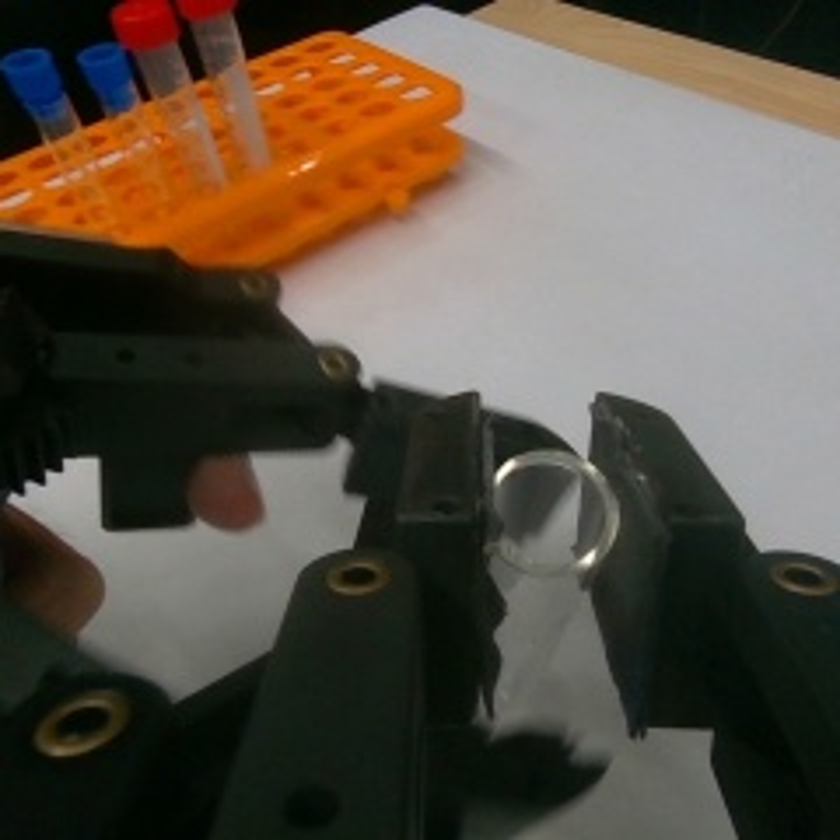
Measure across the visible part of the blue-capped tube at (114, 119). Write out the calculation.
True size ≈ 6.9 cm
Opposite edges: (90, 46), (143, 206)
Size in pixels = √((143 - 90)² + (206 - 46)²) = 169 px
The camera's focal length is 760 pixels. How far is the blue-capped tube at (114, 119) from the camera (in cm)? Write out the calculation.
Depth = focal length × true size / size in pixels = 760 × 6.9 / 169 = 31.0 cm
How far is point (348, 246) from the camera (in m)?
0.368
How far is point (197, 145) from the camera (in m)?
0.308
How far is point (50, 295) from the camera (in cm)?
15.2
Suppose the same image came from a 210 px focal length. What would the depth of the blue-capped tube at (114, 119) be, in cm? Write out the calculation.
Depth = focal length × true size / size in pixels = 210 × 6.9 / 169 = 8.6 cm
